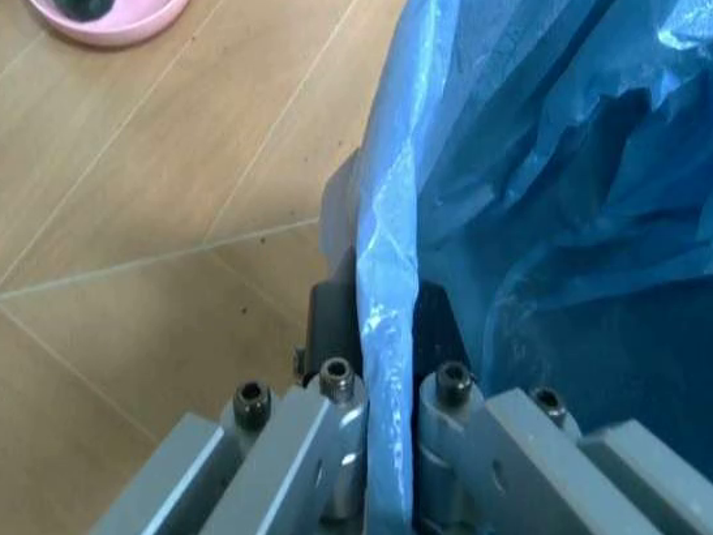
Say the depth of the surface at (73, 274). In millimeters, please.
402 millimeters
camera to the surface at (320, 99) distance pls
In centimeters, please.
52.1 centimeters
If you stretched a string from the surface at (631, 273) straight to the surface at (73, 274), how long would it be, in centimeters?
45.6 centimeters
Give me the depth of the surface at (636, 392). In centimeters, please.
23.0 centimeters
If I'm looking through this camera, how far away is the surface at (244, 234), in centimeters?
44.9 centimeters
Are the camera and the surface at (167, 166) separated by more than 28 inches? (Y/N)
N
